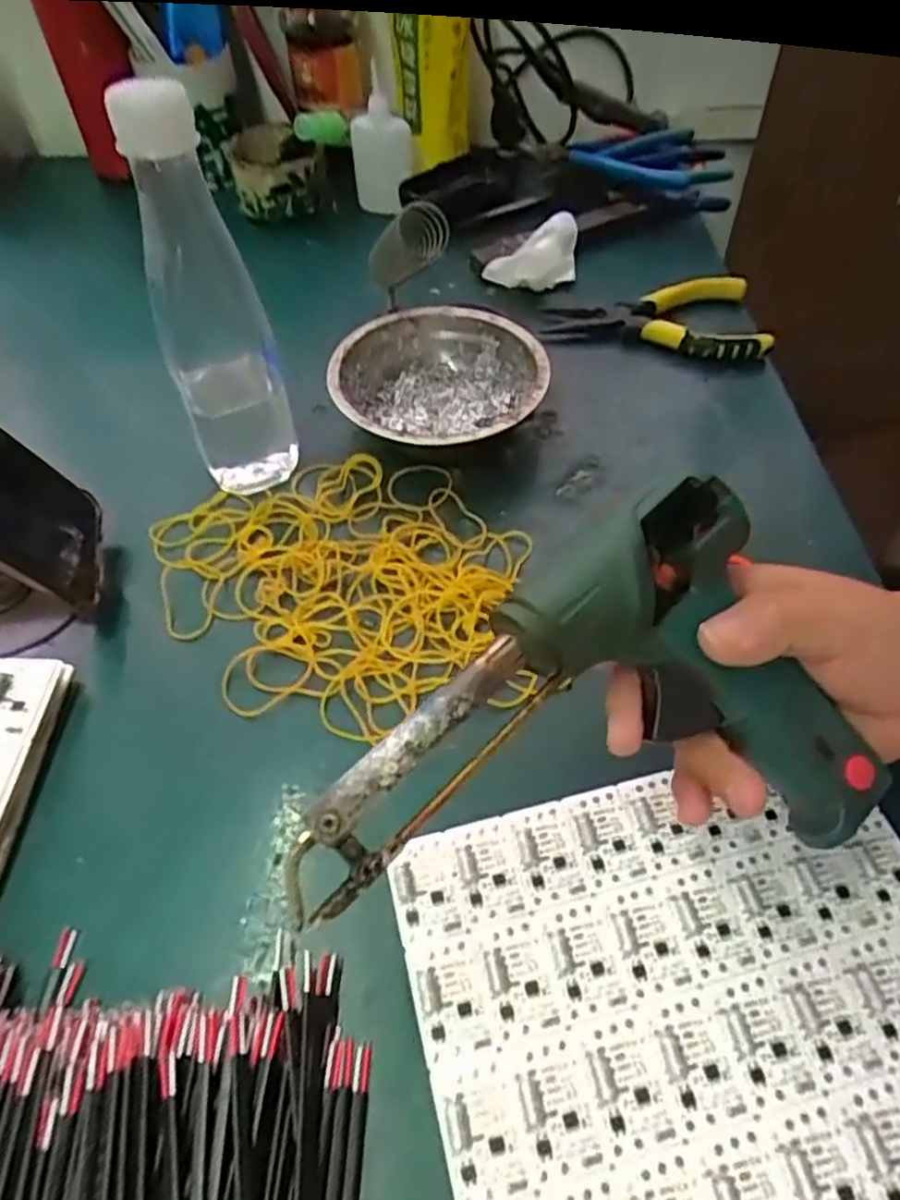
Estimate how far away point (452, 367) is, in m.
0.42
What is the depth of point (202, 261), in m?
0.33
